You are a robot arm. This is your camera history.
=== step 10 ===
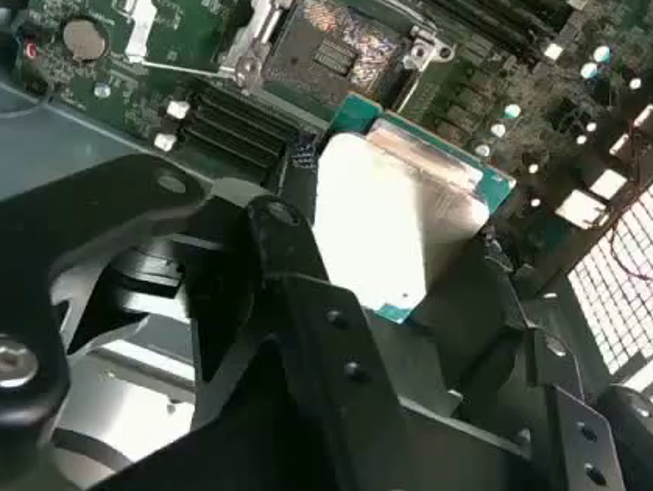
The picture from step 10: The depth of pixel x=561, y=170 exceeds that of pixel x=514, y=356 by 22.0 centimetres.
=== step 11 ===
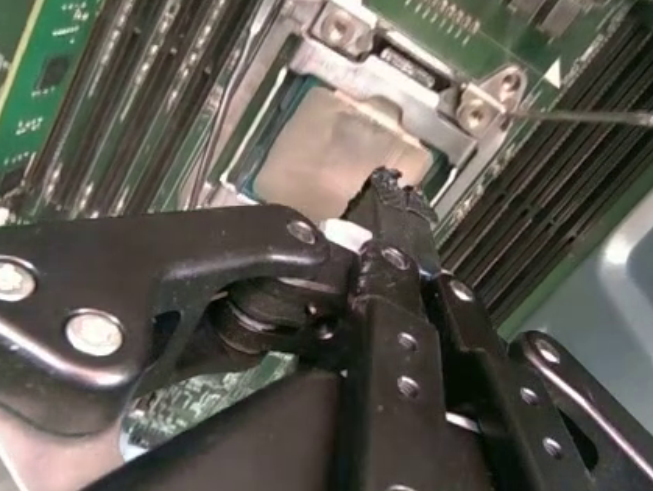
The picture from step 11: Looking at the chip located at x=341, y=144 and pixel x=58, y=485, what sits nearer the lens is pixel x=58, y=485.
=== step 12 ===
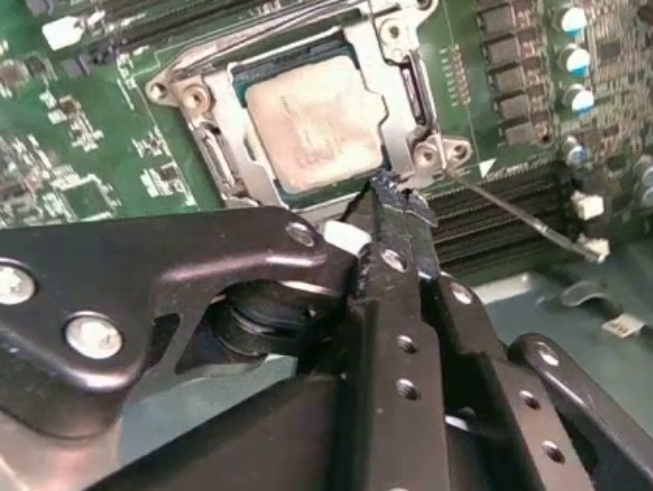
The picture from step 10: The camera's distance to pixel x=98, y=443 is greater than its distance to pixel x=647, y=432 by 27.9 centimetres.
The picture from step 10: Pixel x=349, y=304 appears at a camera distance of 9.2 centimetres.
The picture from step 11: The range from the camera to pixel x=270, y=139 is 17.9 centimetres.
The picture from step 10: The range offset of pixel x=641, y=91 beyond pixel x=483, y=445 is 21.9 centimetres.
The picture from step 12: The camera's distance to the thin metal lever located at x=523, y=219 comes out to 24.3 centimetres.
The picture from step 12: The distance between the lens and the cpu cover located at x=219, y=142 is 22.0 centimetres.
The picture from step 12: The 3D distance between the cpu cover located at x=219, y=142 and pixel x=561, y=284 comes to 14.7 centimetres.
